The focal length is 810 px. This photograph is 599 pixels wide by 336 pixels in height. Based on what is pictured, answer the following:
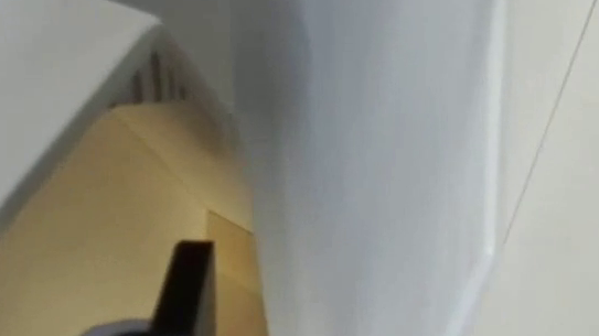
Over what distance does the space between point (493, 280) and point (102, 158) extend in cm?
31.3

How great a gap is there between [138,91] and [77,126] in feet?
0.046

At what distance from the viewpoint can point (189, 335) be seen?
12.3 centimetres

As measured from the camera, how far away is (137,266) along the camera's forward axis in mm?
251

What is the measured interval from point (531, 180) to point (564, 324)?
0.273ft

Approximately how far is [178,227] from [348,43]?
89 millimetres

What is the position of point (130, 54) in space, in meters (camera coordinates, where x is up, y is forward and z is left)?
(0.021, 0.146, 0.031)

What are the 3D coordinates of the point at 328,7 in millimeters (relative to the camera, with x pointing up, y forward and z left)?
(54, 272, -9)

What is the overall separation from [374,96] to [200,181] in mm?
104

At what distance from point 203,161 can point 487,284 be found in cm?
31.4

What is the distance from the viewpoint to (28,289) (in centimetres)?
22.2

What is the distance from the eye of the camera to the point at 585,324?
1.470 feet

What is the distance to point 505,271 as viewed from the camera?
476mm

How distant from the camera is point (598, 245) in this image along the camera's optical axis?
446mm

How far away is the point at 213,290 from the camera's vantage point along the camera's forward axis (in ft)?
0.487

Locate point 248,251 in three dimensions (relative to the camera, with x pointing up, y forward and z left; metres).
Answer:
(-0.029, 0.275, 0.017)

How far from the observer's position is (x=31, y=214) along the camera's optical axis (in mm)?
215

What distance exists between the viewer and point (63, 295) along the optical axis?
0.233 metres
